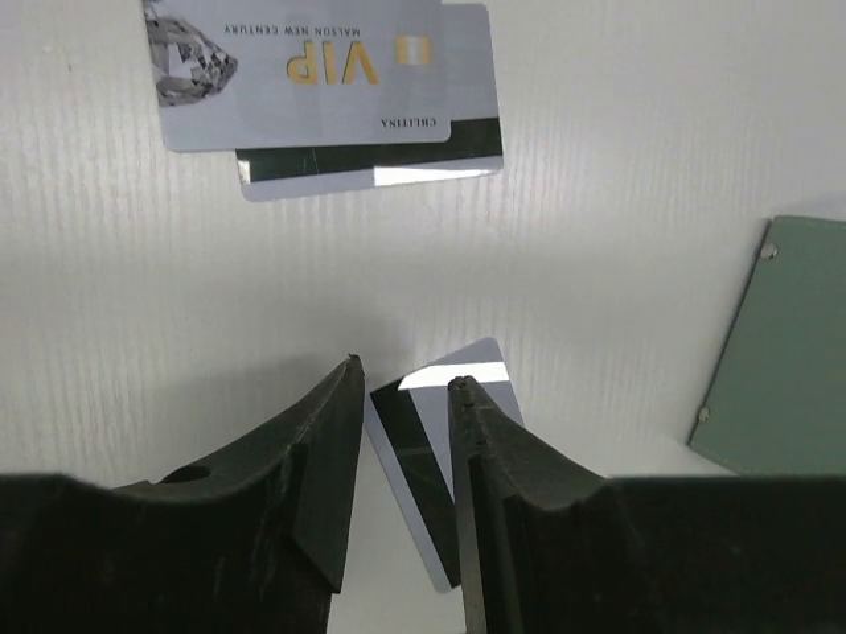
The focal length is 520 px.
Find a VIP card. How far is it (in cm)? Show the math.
Pixel: (251, 73)
Opposite edges: (153, 75), (444, 75)
Apparent size = 444 - 153 = 291 px
True size ~ 8.4 cm
Distance from the camera = focal length * true size / apparent size = 520 * 8.4 / 291 = 15.0 cm
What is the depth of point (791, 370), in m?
0.201
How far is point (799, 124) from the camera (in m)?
0.212
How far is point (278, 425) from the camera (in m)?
0.103
